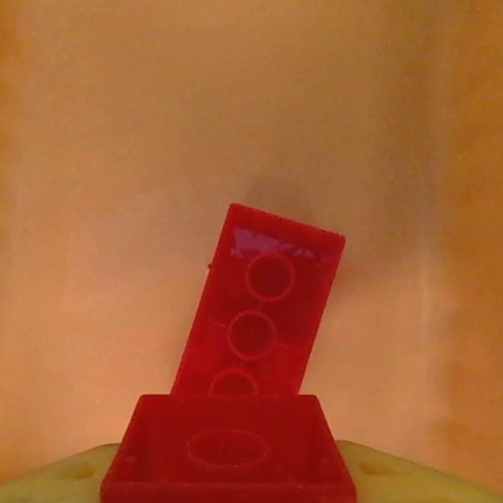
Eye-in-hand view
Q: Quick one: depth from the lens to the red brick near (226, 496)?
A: It's about 2.5in away.
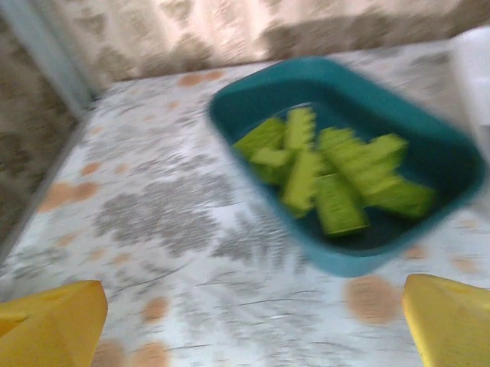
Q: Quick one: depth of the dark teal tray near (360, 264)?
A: It's about 8.0in away.
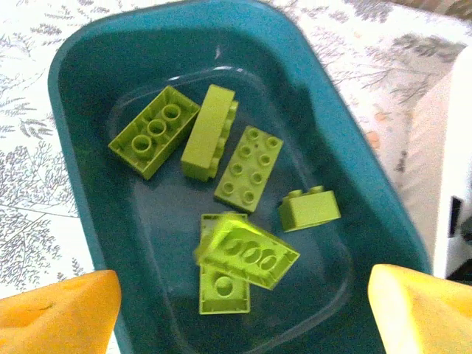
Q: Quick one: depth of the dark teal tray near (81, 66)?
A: It's about 7.0in away.
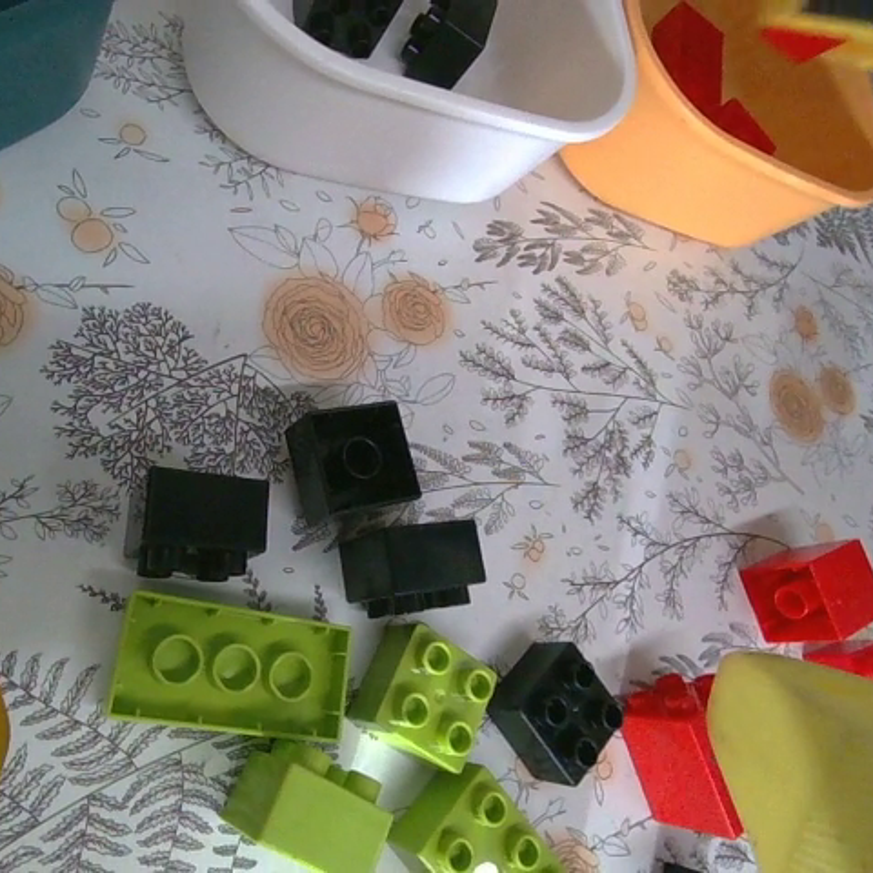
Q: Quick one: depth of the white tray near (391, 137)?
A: It's about 9.1in away.
